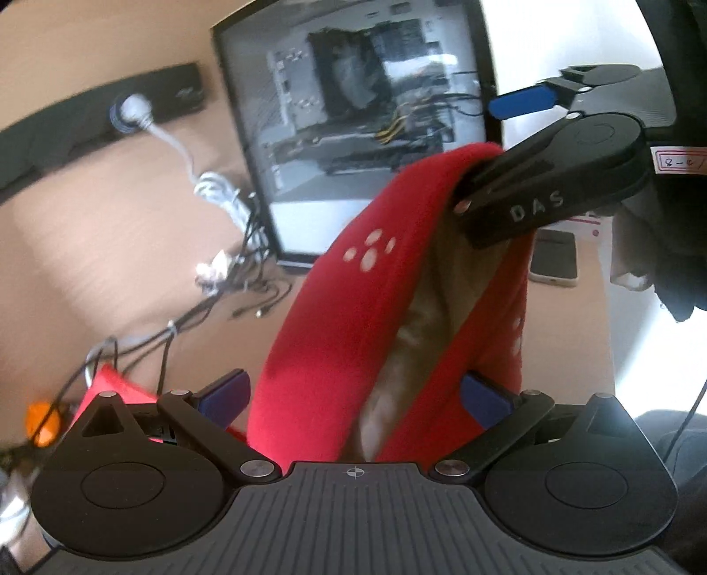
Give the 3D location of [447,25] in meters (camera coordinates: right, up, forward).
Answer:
(0.083, 0.241, 0.219)

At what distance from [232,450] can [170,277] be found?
445 mm

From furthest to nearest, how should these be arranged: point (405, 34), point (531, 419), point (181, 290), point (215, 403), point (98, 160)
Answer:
point (181, 290)
point (98, 160)
point (405, 34)
point (215, 403)
point (531, 419)

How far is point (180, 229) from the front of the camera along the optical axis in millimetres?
434

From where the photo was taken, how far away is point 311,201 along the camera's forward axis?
43.9 cm

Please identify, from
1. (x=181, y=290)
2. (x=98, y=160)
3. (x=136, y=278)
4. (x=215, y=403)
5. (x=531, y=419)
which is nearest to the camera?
(x=531, y=419)

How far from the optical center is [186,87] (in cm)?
37.0

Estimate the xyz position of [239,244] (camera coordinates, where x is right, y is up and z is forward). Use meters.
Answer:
(-0.197, 0.077, 0.524)

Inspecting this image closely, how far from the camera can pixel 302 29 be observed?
282mm

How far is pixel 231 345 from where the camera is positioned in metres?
0.395

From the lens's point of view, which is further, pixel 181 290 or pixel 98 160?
pixel 181 290

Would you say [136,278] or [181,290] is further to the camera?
[181,290]

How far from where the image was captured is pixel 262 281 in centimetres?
49.6

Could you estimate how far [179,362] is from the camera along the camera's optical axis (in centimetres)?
37.7

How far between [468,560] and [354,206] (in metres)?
0.404

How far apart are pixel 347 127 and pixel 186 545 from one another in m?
0.387

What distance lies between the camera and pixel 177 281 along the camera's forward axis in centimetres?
44.2

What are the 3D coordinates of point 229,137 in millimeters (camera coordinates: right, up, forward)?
(-212, 254, 476)

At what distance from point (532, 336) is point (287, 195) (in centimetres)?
36.8

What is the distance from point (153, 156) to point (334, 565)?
498mm

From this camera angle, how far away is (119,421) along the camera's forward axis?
64 mm

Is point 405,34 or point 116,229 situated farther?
point 116,229

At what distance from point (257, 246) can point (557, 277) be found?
45.9cm
